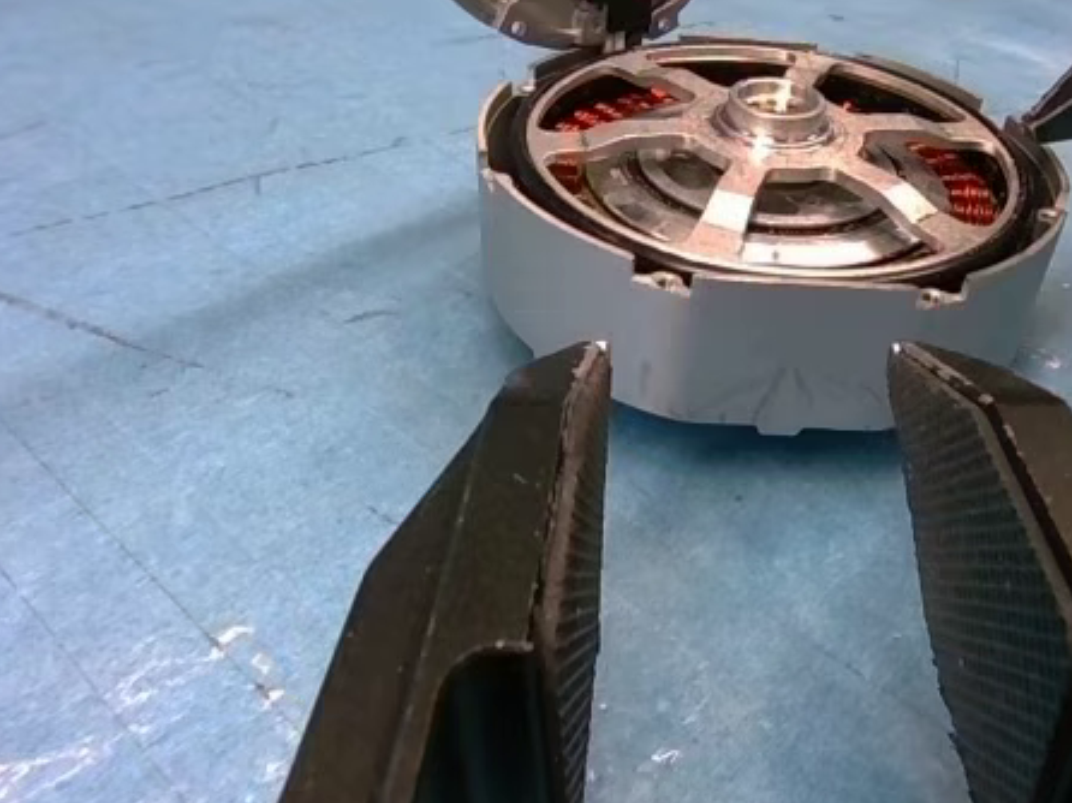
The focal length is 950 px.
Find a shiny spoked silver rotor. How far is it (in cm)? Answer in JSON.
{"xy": [753, 171], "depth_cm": 13.9}
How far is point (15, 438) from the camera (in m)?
0.130
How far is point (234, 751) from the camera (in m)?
0.097
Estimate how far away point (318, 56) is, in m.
0.253
